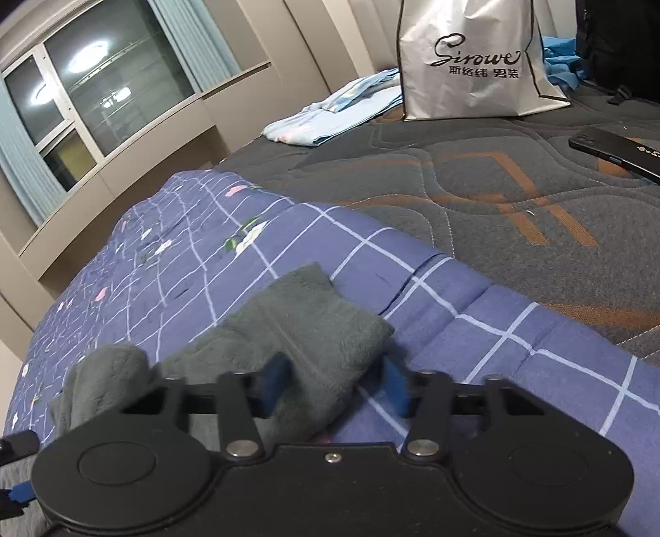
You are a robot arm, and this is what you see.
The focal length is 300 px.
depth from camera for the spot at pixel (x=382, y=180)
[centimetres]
40.5 cm
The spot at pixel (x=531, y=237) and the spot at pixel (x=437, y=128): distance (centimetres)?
35.3 cm
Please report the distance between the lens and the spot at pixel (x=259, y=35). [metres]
1.329 m
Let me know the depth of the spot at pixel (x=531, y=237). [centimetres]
21.3 cm
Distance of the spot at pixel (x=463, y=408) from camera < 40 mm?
No
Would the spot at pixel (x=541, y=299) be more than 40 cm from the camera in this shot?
No
